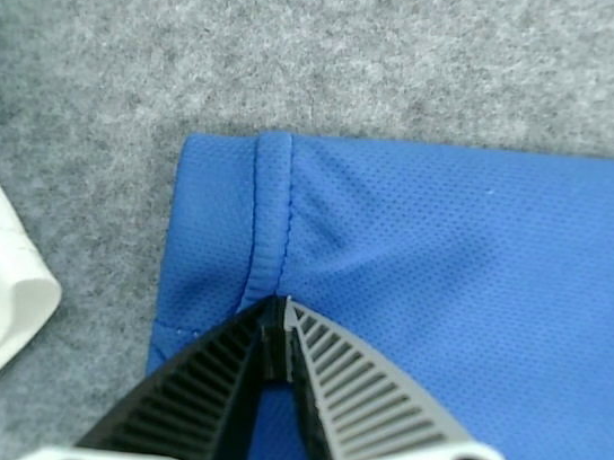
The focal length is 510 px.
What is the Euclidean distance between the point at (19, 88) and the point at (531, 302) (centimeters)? 13.5
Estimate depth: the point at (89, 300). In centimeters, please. 12.3
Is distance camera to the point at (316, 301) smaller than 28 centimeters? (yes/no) Yes
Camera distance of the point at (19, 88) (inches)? 4.9
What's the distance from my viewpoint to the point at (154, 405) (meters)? 0.091
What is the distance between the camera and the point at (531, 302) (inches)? 4.9
